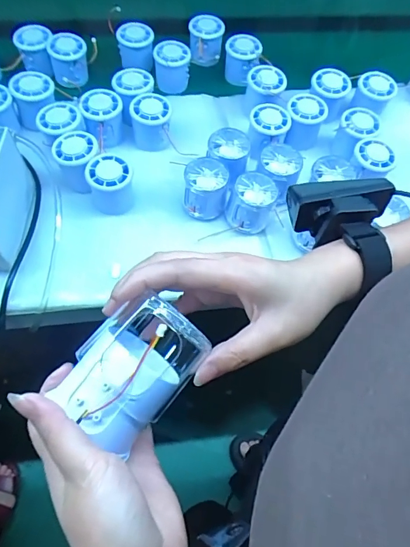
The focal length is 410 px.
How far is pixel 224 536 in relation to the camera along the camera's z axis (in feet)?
0.742

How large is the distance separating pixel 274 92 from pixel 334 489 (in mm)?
549

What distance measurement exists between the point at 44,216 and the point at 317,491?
1.570 feet

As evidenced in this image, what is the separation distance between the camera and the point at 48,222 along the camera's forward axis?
0.524 meters

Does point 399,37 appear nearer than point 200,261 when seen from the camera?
No

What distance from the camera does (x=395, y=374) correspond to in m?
0.156

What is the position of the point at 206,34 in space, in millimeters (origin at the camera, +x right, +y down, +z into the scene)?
(2, -378, 652)

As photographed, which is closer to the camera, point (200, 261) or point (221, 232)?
point (200, 261)

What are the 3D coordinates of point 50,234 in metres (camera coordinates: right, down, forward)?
(-0.195, -0.049, 0.519)

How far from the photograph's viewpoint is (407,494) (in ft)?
0.398

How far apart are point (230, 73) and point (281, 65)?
0.254 metres

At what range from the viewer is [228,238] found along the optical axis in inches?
20.65

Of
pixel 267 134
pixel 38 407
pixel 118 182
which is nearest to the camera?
pixel 38 407

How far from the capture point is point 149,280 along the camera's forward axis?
0.222m

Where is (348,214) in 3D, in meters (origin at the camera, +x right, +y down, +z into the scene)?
(0.096, -0.039, 0.276)

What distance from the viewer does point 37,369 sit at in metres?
1.050

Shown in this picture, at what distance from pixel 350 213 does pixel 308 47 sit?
65.8cm

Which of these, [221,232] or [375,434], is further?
[221,232]

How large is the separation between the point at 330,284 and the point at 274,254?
11.14 inches

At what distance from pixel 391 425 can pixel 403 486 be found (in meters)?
0.022

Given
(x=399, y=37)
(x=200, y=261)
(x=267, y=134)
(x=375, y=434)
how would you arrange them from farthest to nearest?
(x=399, y=37)
(x=267, y=134)
(x=200, y=261)
(x=375, y=434)

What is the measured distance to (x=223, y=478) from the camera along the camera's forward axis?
1022mm

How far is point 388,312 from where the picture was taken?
7.24 inches
